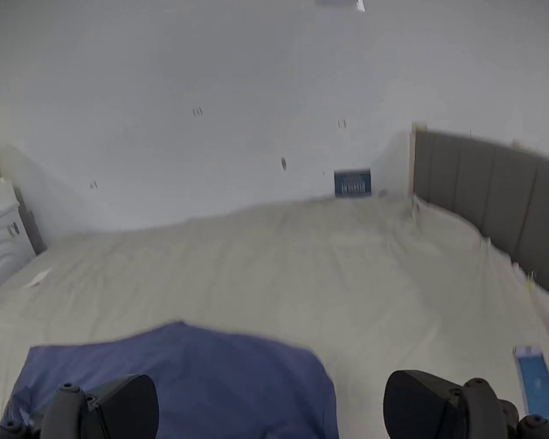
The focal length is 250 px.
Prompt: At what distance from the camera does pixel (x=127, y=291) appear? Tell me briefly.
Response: Approximately 56.9 cm.

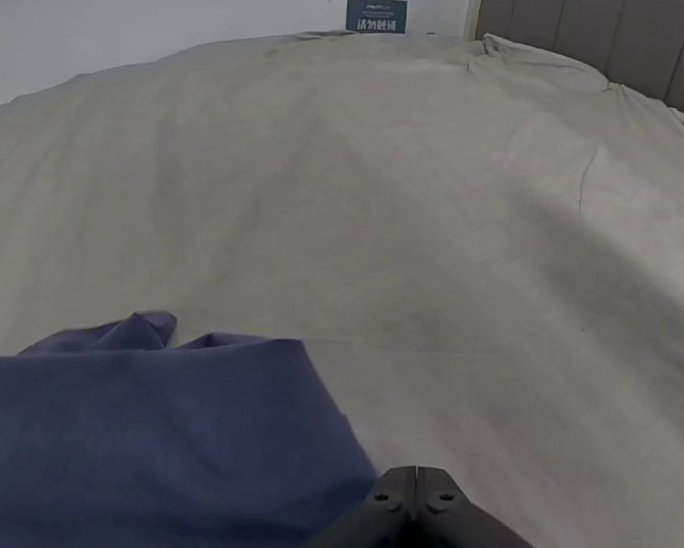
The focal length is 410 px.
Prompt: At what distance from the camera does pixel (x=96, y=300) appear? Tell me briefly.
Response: Approximately 20.6 cm.

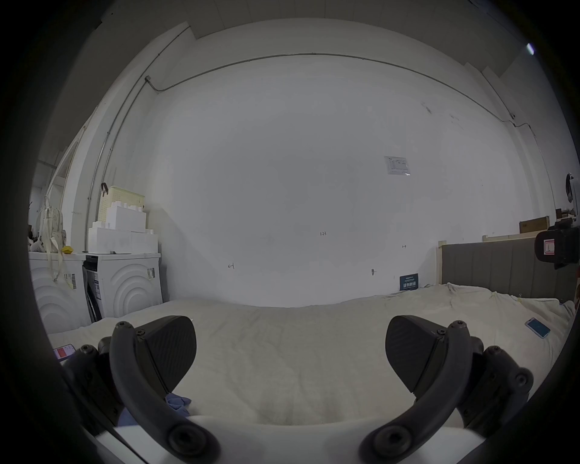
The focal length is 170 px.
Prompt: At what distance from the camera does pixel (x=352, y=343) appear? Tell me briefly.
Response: Approximately 51.1 cm.

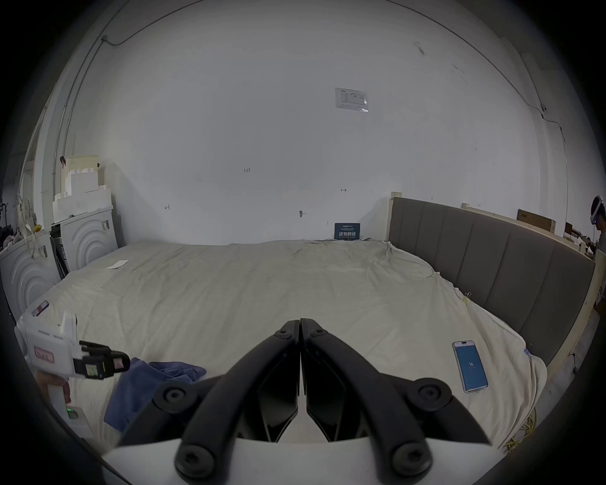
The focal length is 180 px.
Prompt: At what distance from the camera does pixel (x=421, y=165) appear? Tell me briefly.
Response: Approximately 104.6 cm.

